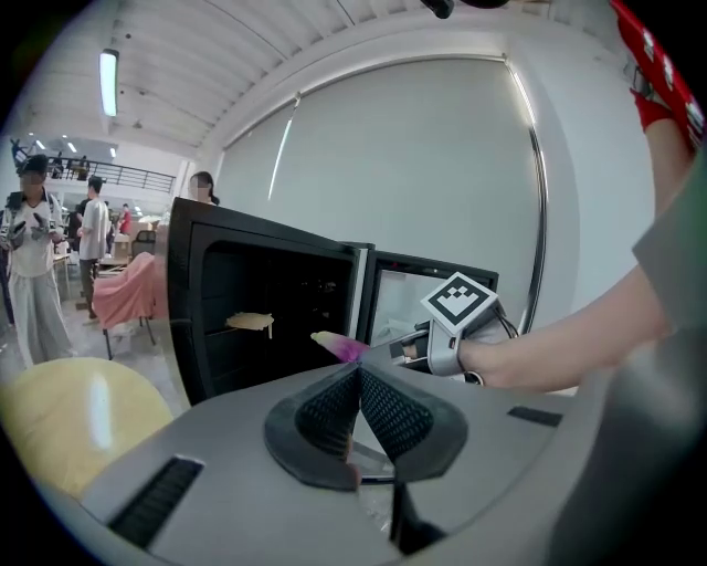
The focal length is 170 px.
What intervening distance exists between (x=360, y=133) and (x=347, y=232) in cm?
65.8

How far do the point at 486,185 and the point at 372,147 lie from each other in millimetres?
641

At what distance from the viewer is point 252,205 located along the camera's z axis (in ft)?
4.379

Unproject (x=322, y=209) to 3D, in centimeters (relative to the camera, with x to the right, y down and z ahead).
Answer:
(-20.7, -44.4, 97.7)

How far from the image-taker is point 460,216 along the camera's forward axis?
65.8cm

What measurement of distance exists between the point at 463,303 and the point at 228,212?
260 mm

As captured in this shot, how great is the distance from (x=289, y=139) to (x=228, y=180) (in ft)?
3.926

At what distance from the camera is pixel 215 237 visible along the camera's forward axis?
131 millimetres

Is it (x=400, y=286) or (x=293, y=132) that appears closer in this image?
(x=400, y=286)

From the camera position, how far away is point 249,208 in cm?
135.9

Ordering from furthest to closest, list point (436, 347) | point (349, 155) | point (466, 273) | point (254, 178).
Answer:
point (254, 178), point (349, 155), point (466, 273), point (436, 347)

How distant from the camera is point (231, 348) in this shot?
0.424 metres

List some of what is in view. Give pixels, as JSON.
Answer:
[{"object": "fridge", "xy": [265, 310]}]

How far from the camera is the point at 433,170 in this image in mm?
687

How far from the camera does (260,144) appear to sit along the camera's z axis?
4.330 ft

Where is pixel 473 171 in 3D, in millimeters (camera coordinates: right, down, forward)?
(553, -514, 605)

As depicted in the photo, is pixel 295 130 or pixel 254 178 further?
pixel 254 178

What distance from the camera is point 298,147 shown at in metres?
1.059
